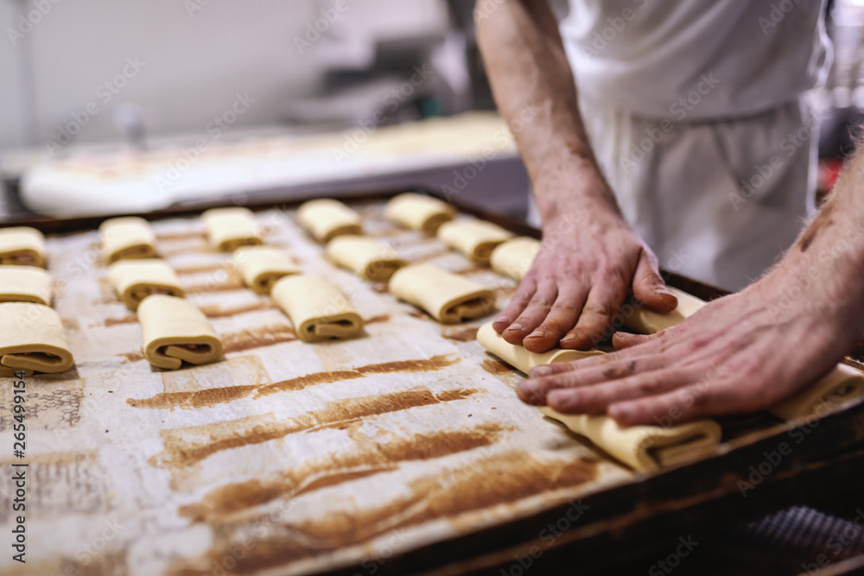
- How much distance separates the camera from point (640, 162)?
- About 142 centimetres.
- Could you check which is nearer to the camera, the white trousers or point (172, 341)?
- Point (172, 341).
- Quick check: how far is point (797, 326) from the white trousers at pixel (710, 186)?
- About 57 centimetres.
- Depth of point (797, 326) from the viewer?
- About 86 centimetres.
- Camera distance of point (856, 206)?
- About 87 centimetres.
